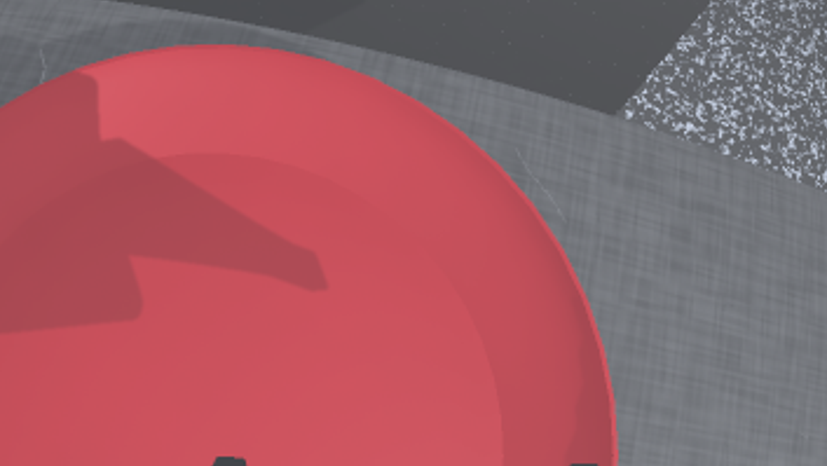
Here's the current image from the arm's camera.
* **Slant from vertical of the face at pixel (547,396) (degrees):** 59 deg
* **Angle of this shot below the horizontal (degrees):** 69 deg
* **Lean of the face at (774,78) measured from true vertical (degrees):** 90 deg
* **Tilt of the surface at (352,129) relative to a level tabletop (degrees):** 33 deg
